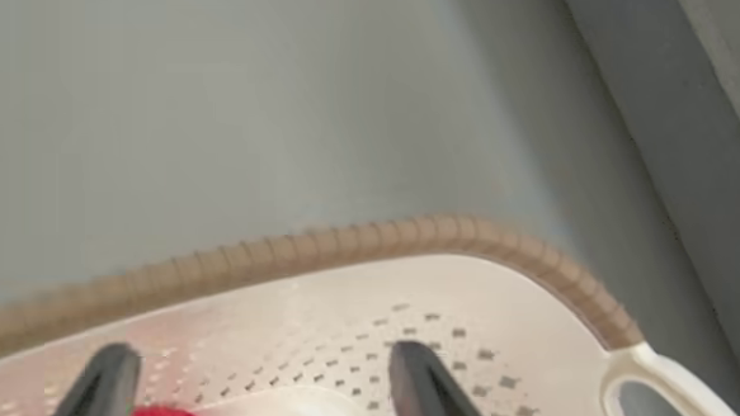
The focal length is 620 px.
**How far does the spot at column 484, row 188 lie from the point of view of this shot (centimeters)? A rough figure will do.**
Around 43cm.

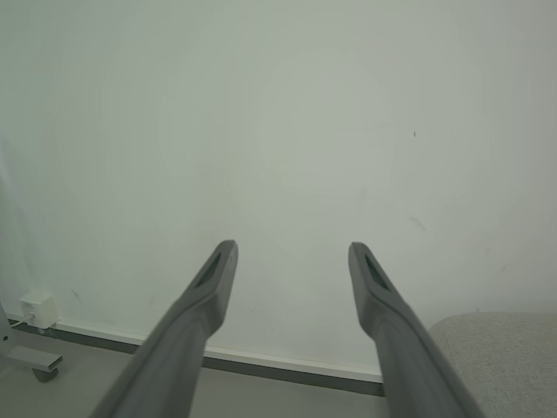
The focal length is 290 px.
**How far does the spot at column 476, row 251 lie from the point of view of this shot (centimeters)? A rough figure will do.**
Around 49cm.

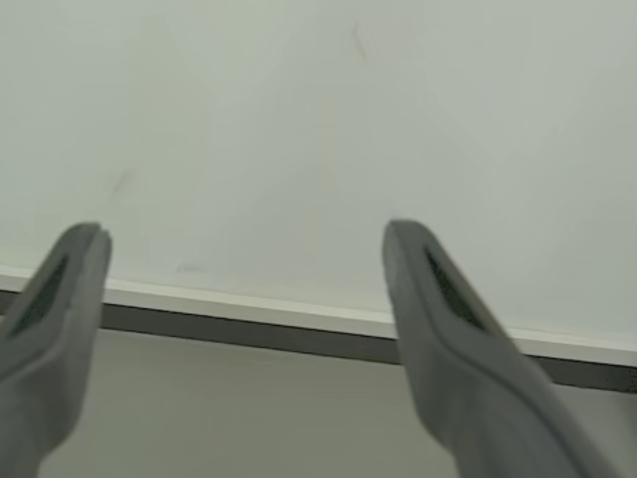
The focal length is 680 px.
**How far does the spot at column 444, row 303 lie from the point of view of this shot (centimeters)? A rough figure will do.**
Around 9cm.

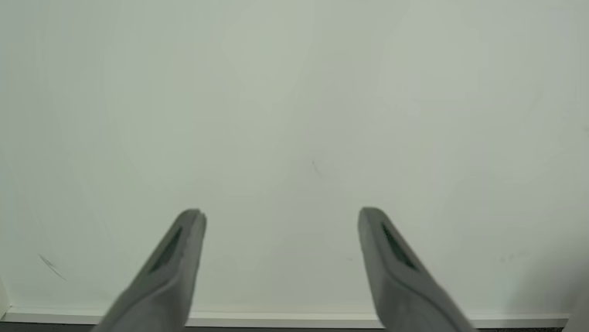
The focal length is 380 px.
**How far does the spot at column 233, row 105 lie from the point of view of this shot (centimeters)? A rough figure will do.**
Around 54cm.

